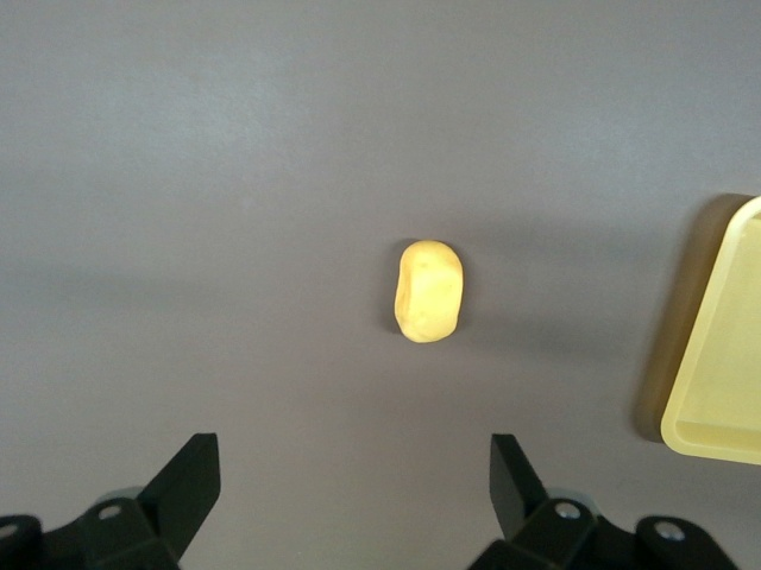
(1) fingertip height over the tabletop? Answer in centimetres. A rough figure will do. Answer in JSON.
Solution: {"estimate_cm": 29}
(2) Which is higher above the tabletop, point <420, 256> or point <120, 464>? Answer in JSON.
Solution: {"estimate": "point <420, 256>"}
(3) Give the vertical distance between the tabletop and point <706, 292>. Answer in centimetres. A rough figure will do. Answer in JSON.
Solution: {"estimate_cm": 2}
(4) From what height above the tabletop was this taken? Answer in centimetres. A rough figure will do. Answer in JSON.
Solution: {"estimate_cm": 43}
